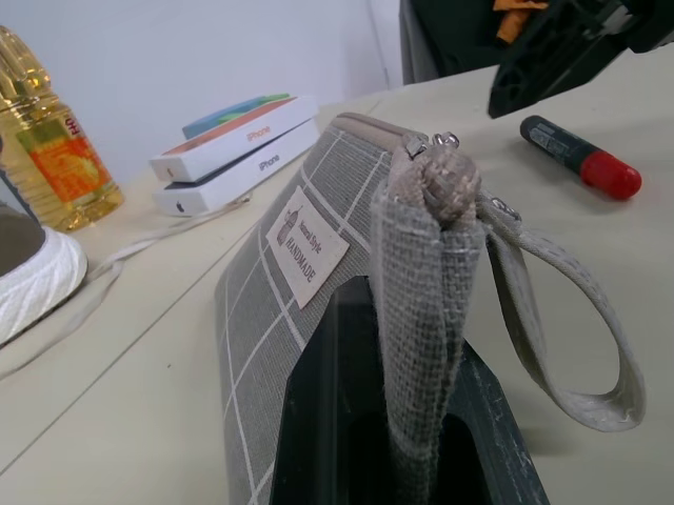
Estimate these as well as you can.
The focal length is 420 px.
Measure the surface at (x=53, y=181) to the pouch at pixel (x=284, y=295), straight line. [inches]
About 17.9 inches, straight-line.
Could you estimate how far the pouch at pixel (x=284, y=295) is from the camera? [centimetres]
The depth is 14.3 centimetres.
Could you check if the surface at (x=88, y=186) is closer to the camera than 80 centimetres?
yes
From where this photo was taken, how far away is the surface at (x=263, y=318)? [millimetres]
Roughly 150 millimetres.
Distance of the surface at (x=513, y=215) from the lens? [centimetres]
Somewhere near 7.2 centimetres.
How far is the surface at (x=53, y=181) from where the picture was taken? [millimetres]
It's 466 millimetres away.
